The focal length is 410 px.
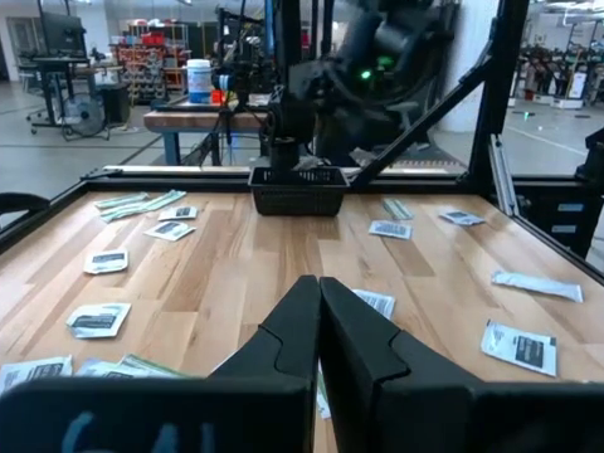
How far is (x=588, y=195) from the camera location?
76.2cm

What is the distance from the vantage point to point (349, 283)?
1.522 feet

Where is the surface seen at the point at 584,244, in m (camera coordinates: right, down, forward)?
(0.542, 0.035, 0.796)

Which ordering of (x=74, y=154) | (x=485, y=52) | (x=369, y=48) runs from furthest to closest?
1. (x=74, y=154)
2. (x=485, y=52)
3. (x=369, y=48)

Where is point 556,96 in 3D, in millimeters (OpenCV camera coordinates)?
(2665, -1363, 4343)

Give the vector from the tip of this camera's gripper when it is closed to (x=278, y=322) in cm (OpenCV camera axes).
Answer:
(-1.0, -0.2, -3.3)

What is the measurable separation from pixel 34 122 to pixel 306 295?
4.680 m

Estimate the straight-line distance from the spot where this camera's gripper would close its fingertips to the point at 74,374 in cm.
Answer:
29.8

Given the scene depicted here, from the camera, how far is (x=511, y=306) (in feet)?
1.421

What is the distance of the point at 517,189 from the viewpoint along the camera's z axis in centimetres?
74.0

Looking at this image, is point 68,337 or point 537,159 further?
point 537,159

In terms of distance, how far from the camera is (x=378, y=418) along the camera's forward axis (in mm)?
61

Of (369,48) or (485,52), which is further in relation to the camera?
(485,52)

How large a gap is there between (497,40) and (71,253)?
710 mm

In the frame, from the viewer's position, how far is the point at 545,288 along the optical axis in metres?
0.469

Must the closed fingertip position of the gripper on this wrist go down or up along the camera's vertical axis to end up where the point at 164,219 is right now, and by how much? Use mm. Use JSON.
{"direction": "up", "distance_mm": 31}

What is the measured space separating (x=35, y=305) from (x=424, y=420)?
0.460 m

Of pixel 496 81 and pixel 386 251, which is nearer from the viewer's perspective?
pixel 386 251

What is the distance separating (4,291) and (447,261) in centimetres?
51.4

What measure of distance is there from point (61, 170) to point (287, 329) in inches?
131.51

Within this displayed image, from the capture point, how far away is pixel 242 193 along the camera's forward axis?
743mm

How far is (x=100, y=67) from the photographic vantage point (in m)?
3.891

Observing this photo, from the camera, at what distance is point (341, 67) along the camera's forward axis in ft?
1.693

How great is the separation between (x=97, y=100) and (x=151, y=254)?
4071 mm

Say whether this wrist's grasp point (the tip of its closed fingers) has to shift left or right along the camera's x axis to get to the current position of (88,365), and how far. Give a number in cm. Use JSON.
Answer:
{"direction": "left", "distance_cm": 18.3}

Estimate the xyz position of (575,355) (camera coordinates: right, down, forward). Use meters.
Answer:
(0.241, 0.114, 0.364)

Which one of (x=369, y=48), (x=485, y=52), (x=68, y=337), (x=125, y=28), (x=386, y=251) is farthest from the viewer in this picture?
(x=125, y=28)
